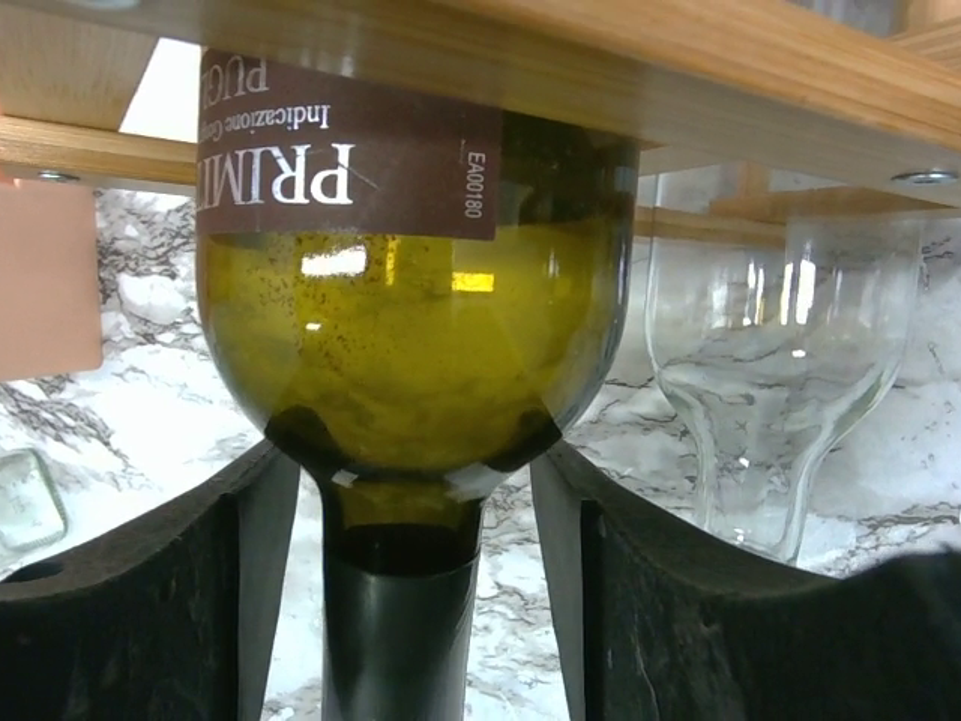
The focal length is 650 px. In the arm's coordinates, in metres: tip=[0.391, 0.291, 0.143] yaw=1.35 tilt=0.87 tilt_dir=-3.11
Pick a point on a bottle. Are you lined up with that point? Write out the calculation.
Bottle: pixel (416, 217)
Going straight down, the gripper lands at: (417, 447)
Gap right in the picture ≈ 0.022 m
Gap up in the picture ≈ 0.039 m
Picture right, in the arm's axes = (cos(yaw), sin(yaw)) = (cos(1.35), sin(1.35)) = (0.219, 0.976)
Picture up, in the arm's axes = (-sin(yaw), cos(yaw)) = (-0.976, 0.219)
Move = gap right * picture right + gap up * picture up = 0.022 * (0.219, 0.976) + 0.039 * (-0.976, 0.219) = (-0.033, 0.030) m
Target = tip + move = (0.391, 0.291) + (-0.033, 0.030) = (0.358, 0.321) m
Distance to move = sqrt((-0.033)^2 + 0.030^2) = 0.045 m
Lined up (within 0.02 m)? 0.045 >= 0.02, so no
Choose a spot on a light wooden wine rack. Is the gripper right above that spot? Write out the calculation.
Light wooden wine rack: pixel (748, 83)
Going straight down, the gripper lands at: (417, 447)
Gap right in the picture ≈ 0.057 m
Gap up in the picture ≈ 0.047 m
Picture right, in the arm's axes = (cos(yaw), sin(yaw)) = (cos(1.35), sin(1.35)) = (0.219, 0.976)
Picture up, in the arm's axes = (-sin(yaw), cos(yaw)) = (-0.976, 0.219)
Move = gap right * picture right + gap up * picture up = 0.057 * (0.219, 0.976) + 0.047 * (-0.976, 0.219) = (-0.033, 0.066) m
Target = tip + move = (0.391, 0.291) + (-0.033, 0.066) = (0.358, 0.357) m
Distance to move = sqrt((-0.033)^2 + 0.066^2) = 0.074 m
Lined up (within 0.02 m)? 0.074 >= 0.02, so no
